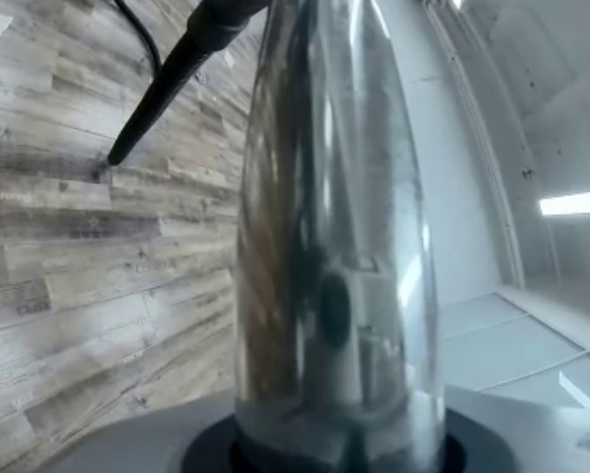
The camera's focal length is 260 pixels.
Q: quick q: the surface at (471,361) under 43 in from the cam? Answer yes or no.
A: No
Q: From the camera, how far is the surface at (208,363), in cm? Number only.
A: 108.0
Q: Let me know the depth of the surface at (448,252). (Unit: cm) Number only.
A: 365.7
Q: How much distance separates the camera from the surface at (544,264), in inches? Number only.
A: 114.8
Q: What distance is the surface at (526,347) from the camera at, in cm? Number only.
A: 173.1
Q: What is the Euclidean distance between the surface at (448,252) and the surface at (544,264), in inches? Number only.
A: 64.1
